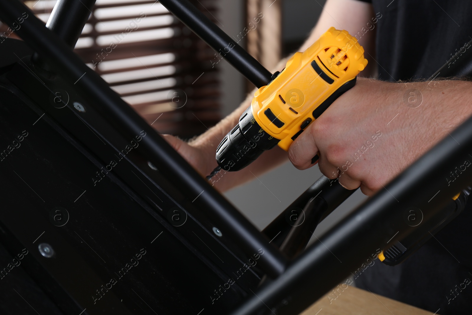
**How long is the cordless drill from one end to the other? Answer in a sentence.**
The true length of the cordless drill, not its pixel size, is 183 mm.

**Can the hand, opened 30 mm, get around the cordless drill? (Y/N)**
N

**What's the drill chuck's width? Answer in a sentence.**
To fit around the drill chuck, the fingers should spread 37 mm.

